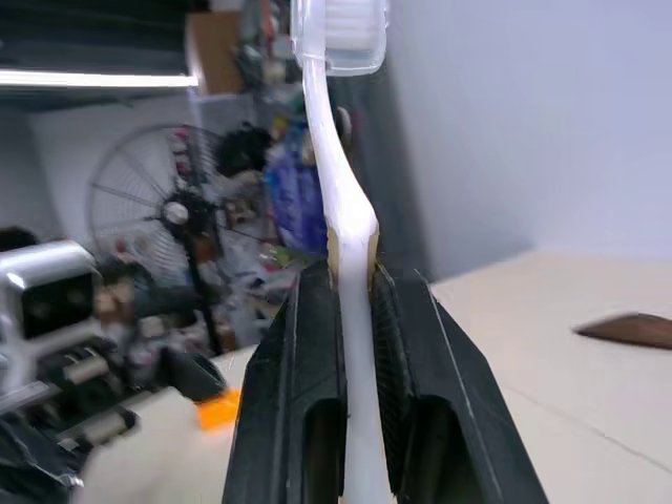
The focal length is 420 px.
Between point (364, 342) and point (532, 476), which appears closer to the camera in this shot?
point (532, 476)

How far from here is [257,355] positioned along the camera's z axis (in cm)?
6.5

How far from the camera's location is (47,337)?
213 mm

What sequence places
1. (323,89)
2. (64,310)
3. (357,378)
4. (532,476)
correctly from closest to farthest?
1. (532,476)
2. (357,378)
3. (323,89)
4. (64,310)

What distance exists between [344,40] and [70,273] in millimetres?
185

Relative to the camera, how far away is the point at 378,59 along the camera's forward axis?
0.457 ft

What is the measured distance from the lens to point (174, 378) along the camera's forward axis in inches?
10.03

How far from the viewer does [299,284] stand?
8.0cm

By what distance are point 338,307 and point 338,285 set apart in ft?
0.042

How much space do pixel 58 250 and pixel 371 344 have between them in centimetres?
20.8

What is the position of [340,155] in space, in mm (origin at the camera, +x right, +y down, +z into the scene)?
(2, -23, 101)

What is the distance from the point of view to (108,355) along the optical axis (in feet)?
0.758

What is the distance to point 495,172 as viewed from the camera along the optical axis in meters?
0.840

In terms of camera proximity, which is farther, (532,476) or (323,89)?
(323,89)

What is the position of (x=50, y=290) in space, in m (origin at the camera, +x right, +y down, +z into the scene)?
(-0.144, 0.020, 0.211)

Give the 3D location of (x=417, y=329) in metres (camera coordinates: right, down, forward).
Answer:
(0.014, 0.012, 0.065)

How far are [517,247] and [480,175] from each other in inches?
6.51

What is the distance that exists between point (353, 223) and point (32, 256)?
203mm

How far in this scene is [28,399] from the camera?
0.200 metres

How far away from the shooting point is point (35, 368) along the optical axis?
0.208m

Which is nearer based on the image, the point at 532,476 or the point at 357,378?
the point at 532,476

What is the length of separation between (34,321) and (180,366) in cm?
8.3

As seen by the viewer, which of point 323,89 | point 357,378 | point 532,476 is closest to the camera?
point 532,476
